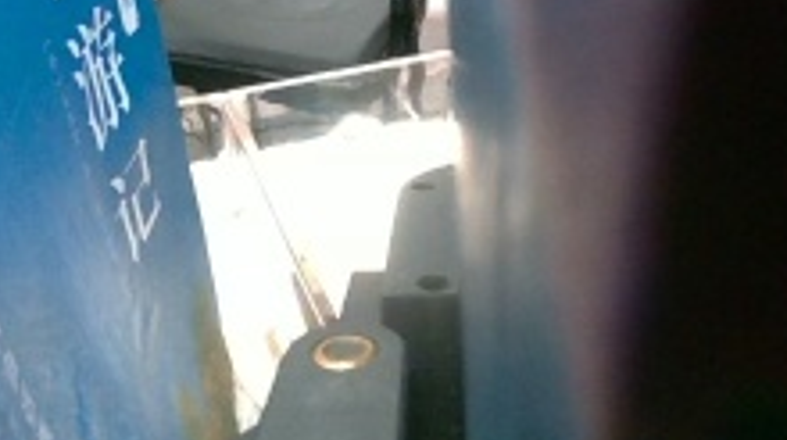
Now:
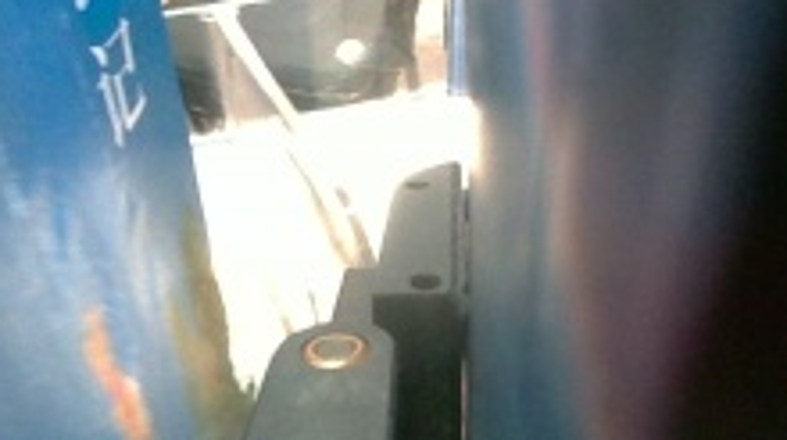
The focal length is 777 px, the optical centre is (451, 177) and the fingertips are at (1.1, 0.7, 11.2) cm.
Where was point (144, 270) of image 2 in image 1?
[156, 365]
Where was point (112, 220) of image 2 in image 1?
[128, 332]
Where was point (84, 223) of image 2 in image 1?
[102, 348]
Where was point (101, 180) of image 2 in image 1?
[118, 303]
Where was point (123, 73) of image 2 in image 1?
[140, 189]
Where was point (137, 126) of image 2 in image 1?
[152, 234]
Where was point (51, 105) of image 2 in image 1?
[72, 258]
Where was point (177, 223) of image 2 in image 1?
[188, 308]
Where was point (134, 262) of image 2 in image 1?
[146, 363]
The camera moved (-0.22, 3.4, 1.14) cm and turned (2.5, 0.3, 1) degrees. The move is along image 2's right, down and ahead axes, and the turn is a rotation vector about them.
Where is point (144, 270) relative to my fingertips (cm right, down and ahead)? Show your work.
Same point in image 1: (156, 365)
Lens distortion: small
With the camera's turn undone = (156, 365) rotated by (-2.5, -0.3, -1) degrees = (151, 407)
Disparity in y = 407 − 270 = 137 px
Pixels from centre = 407 − 177 = 230 px
Depth = (focal length × move down − pixels from centre × move ahead) / disparity = (777 × 3.4 − 230 × 1.14) / 137 = (2641.8 − 262.2) / 137 = 2379.6 / 137 = 17.4 cm
Right of the camera = (x − centre x) × depth / focal length = (144 − 451) × 17.4 / 777 = -6.9 cm
Down from the camera = (y − centre y) × depth / focal length = (270 − 177) × 17.4 / 777 = 2.1 cm
From the fingertips = (right, down, depth) − fingertips = (-6.9, 2.1, 17.4) − (1.1, 0.7, 11.2) = (-8.0, 1.4, 6.2) cm
Is that point where the fingertips would close? no
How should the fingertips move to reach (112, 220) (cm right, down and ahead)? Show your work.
Same point in image 1: (128, 332)
Lens distortion: small
With the camera's turn undone = (128, 332) rotated by (-2.5, -0.3, -1) degrees = (123, 374)
Disparity in y = 374 − 220 = 154 px
Pixels from centre = 374 − 177 = 197 px
Depth = (focal length × move down − pixels from centre × move ahead) / disparity = (777 × 3.4 − 197 × 1.14) / 154 = (2641.8 − 224.58) / 154 = 2417.22 / 154 = 15.7 cm
Right of the camera = (x − centre x) × depth / focal length = (112 − 451) × 15.7 / 777 = -6.8 cm
Down from the camera = (y − centre y) × depth / focal length = (220 − 177) × 15.7 / 777 = 0.9 cm
From the fingertips = (right, down, depth) − fingertips = (-6.8, 0.9, 15.7) − (1.1, 0.7, 11.2) = (-7.9, 0.2, 4.5) cm
Is that point where the fingertips would close? no
